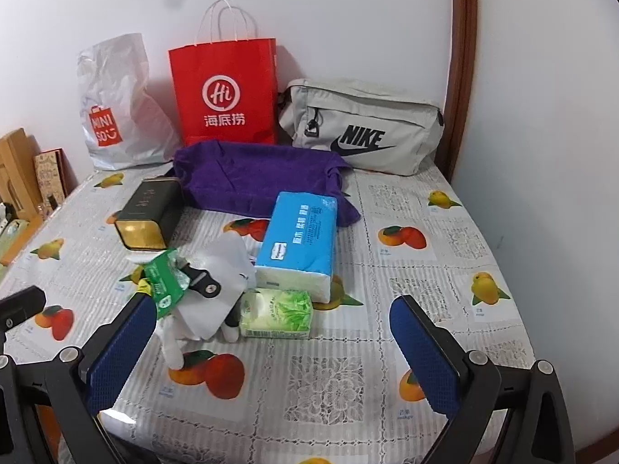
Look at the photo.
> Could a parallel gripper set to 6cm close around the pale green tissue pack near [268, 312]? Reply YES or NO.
NO
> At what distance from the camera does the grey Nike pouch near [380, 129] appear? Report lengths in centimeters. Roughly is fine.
54
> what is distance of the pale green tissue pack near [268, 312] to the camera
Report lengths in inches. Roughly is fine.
12
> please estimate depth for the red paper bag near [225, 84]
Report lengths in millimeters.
559
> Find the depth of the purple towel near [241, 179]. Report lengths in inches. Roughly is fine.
22
